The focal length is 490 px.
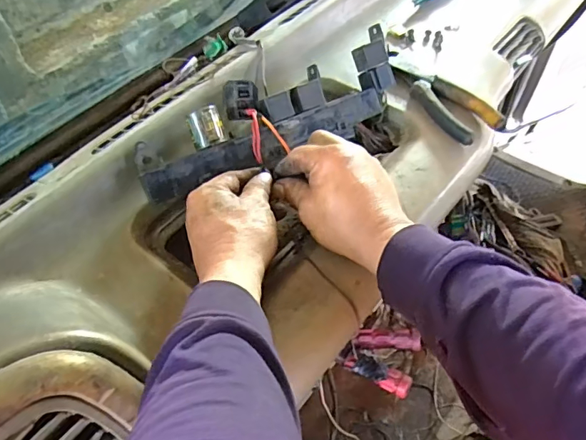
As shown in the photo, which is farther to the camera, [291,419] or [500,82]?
[500,82]

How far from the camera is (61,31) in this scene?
1967mm

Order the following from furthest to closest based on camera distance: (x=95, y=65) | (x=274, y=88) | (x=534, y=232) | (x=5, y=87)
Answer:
1. (x=95, y=65)
2. (x=5, y=87)
3. (x=534, y=232)
4. (x=274, y=88)

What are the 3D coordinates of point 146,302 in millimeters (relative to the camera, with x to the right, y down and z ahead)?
(-121, 68, 403)

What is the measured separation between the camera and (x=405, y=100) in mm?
543

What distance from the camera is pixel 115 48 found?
6.378ft

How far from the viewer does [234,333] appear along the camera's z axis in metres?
0.296

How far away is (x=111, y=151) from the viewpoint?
0.465 meters

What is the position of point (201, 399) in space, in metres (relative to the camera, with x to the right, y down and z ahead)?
(-0.046, 0.090, 0.244)

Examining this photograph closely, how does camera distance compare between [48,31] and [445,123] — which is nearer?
[445,123]

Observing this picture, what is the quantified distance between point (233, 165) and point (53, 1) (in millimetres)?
1999

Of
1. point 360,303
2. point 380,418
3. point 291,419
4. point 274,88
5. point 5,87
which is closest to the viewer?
point 291,419

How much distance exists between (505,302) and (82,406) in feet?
0.881

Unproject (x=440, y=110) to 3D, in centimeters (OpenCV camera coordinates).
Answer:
(15.5, -11.6, 51.2)

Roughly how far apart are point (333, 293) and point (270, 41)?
12.33 inches

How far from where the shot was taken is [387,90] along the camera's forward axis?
1.803 ft

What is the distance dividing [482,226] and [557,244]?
0.161 meters

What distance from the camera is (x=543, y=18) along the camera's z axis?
639mm

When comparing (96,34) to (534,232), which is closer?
(534,232)

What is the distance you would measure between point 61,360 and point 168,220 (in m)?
0.200

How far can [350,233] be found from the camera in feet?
1.276

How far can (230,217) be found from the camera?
1.267 ft

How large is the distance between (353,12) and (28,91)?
1595mm
